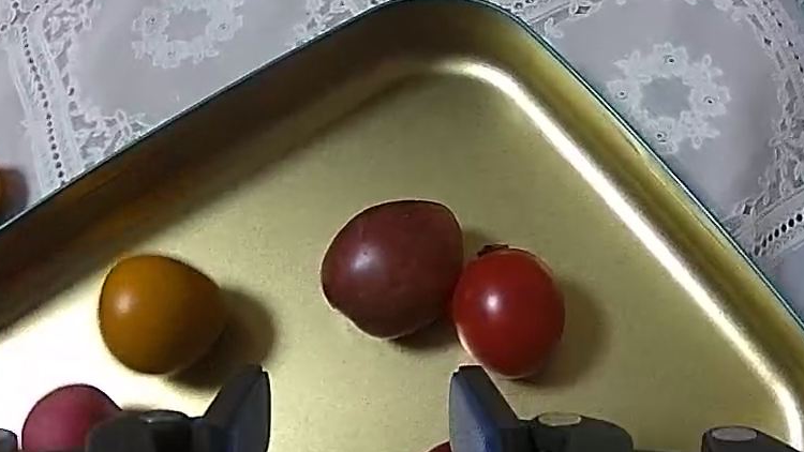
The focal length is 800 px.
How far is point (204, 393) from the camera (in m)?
0.240
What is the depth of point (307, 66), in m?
0.262
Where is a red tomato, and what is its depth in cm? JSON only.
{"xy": [509, 315], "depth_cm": 21.1}
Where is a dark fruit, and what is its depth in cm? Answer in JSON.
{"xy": [390, 266], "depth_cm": 22.2}
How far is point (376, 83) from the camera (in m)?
0.279
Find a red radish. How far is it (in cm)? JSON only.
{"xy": [57, 425], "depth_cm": 21.0}
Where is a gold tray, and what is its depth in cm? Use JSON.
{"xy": [427, 98], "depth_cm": 27.6}
